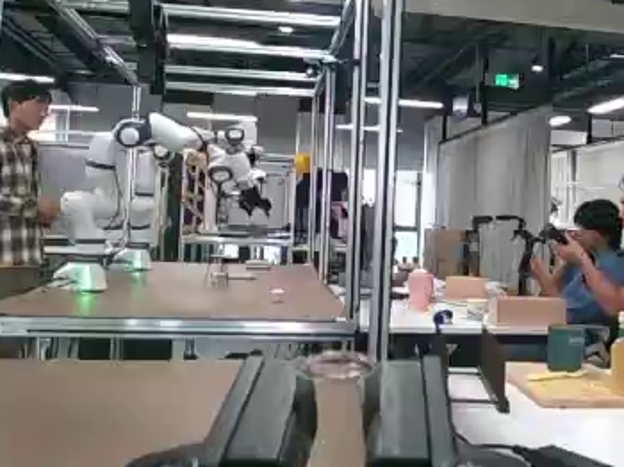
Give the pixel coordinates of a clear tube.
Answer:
[336, 457]

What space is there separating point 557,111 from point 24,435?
5.88 meters

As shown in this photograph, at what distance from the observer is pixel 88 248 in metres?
2.85

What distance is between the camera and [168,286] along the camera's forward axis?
314.8 centimetres

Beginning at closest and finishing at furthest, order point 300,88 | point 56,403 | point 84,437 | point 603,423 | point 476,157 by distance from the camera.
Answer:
point 84,437
point 603,423
point 56,403
point 300,88
point 476,157

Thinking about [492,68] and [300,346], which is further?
[492,68]

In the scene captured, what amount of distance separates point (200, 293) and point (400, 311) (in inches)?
34.30

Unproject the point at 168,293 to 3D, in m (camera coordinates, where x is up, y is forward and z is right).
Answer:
(-0.238, 2.927, -0.577)

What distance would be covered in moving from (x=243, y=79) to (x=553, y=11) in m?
2.80

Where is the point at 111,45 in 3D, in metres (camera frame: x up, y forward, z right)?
(0.969, 3.587, -1.018)

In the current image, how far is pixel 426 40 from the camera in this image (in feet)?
20.06

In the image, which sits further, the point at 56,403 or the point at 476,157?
the point at 476,157

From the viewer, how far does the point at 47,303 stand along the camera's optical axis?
2.47 metres

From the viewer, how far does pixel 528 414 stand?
1.22 m

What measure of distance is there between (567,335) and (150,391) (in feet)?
2.96

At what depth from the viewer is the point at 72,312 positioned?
2.31 metres

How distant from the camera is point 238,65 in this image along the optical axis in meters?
4.23

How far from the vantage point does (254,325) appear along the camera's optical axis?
88.19 inches
